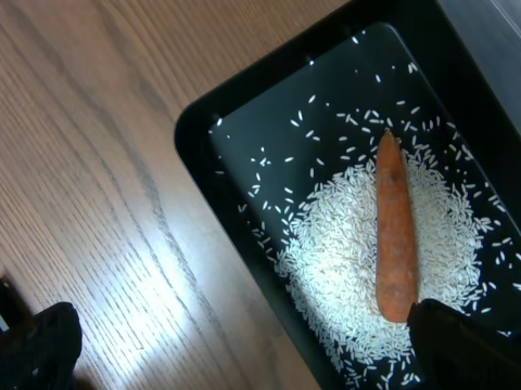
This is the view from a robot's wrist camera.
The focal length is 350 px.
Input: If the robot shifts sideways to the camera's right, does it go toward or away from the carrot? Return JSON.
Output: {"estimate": "toward"}
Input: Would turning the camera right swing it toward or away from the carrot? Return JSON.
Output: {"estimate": "toward"}
